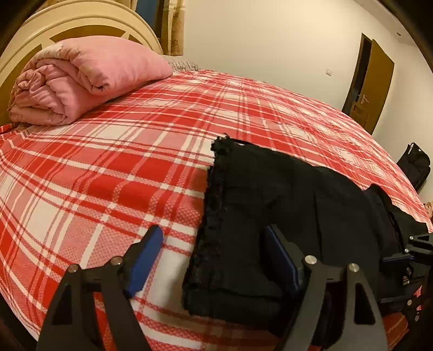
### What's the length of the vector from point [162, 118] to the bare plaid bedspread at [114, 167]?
Roughly 140 mm.

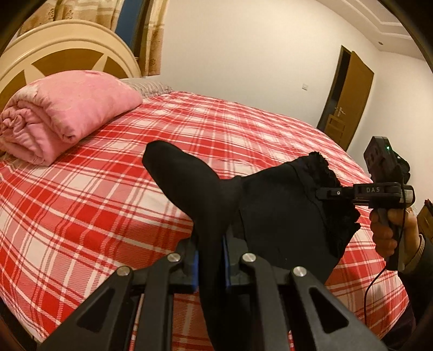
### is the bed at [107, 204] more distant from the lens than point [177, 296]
Yes.

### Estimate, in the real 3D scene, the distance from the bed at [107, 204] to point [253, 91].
Straight line: 2230 mm.

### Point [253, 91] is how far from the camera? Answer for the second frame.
It's about 1911 mm away.

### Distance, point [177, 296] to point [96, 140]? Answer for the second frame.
Straight line: 445 mm.

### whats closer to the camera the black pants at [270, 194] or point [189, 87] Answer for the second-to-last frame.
Closer: the black pants at [270, 194]

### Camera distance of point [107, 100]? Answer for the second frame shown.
Somewhere near 382 mm.

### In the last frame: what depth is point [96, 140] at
I'd estimate 377 mm.

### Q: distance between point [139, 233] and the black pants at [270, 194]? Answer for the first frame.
Just about 105 mm.

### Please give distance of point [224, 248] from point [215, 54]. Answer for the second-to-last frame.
Approximately 2251 mm.

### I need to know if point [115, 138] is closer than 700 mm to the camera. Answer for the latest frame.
Yes.

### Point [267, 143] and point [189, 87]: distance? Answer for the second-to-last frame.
Straight line: 382 mm.

